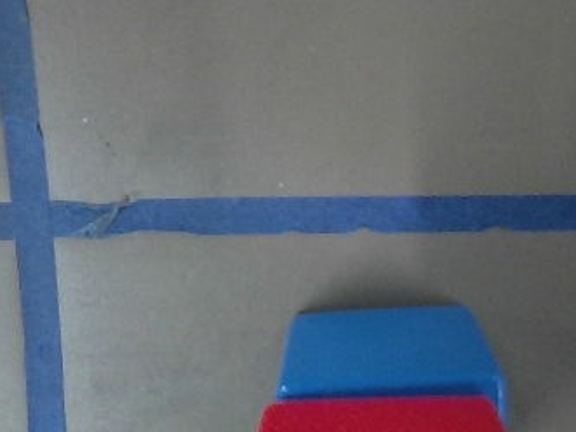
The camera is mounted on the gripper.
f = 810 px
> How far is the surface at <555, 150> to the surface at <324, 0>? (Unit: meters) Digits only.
0.071
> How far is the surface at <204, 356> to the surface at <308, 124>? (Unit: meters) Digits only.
0.069
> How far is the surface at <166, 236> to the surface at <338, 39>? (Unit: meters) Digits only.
0.068
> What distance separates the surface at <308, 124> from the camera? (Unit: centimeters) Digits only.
20.9
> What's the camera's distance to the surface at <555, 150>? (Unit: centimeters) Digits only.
20.5
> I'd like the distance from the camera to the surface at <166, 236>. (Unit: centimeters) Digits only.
21.8
